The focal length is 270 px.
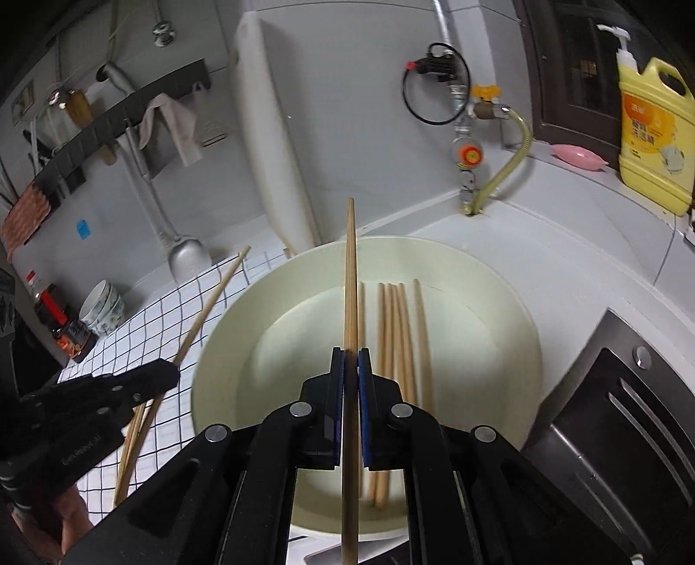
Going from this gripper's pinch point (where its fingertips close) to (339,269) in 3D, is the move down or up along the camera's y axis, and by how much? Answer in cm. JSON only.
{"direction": "up", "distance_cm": 7.0}

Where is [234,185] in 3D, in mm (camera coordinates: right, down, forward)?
(-251, -245, 513)

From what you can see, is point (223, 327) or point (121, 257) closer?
point (223, 327)

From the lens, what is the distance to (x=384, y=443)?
0.070 m

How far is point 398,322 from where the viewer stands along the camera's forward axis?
0.275 meters

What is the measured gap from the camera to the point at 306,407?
0.079m

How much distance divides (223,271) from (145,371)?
362mm

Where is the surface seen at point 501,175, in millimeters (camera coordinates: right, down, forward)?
(239, -190, 337)

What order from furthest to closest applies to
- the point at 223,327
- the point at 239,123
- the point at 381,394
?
the point at 239,123 > the point at 223,327 > the point at 381,394

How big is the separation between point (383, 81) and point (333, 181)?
0.570ft

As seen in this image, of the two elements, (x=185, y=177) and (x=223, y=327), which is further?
(x=185, y=177)

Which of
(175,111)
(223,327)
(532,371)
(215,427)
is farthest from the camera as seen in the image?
(175,111)

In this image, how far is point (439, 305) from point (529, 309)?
0.123 meters

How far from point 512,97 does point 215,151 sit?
58.2 cm

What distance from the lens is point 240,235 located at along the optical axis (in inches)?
22.70

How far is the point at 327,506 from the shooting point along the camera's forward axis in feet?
0.516

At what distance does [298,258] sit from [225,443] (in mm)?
264

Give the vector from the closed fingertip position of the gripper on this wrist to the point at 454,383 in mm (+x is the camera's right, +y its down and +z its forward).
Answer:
(91, 40, 85)

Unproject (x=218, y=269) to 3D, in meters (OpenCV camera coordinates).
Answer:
(-0.245, -0.051, 0.458)

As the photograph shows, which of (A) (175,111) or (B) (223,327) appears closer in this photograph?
(B) (223,327)

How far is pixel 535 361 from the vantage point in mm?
151

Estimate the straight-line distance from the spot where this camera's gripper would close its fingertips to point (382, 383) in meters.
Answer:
0.034

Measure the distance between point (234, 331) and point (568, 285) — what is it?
0.437 metres

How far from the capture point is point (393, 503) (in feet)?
0.484

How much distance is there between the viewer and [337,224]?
390mm

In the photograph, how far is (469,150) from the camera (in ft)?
1.097

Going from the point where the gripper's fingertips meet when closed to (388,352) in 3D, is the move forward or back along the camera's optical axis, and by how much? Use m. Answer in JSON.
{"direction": "forward", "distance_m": 0.122}
